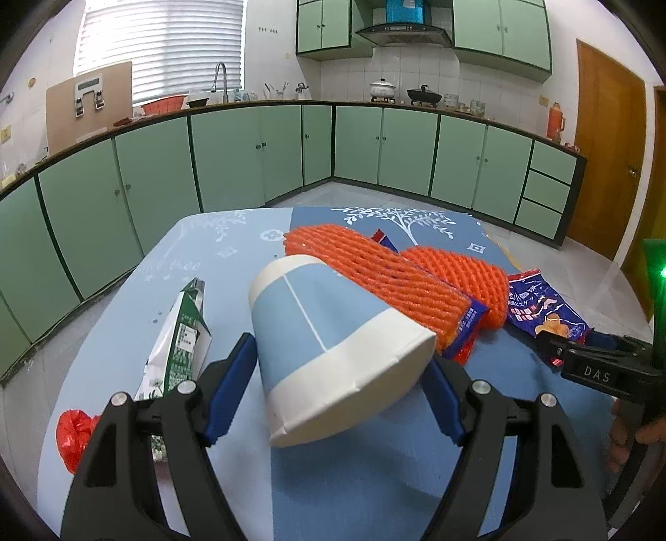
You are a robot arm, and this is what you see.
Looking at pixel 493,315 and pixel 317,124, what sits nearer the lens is pixel 493,315.
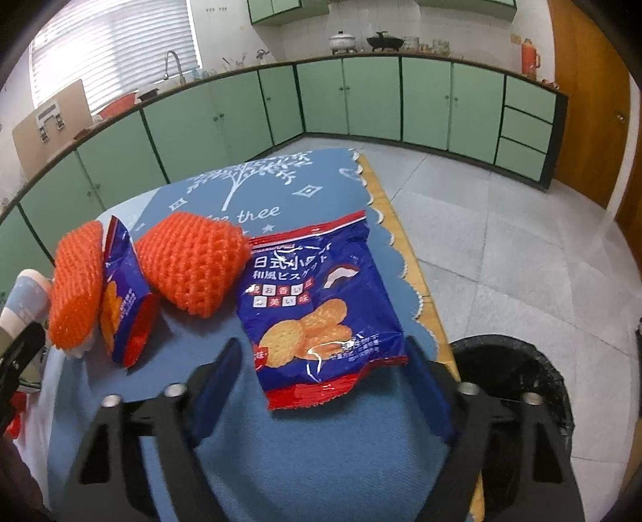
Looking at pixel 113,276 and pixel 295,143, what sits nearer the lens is pixel 113,276.
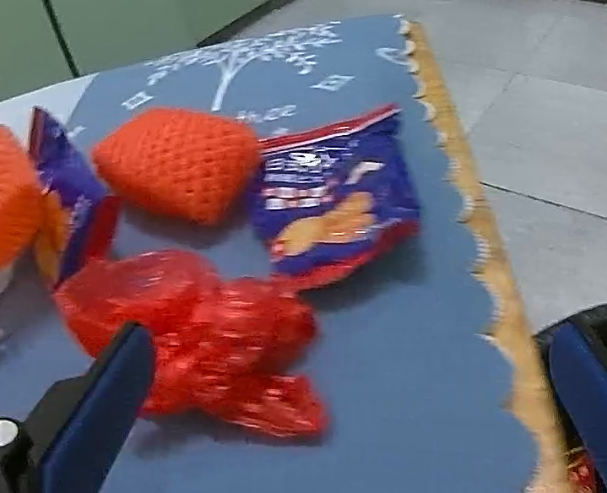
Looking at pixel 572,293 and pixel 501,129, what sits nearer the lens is pixel 572,293.
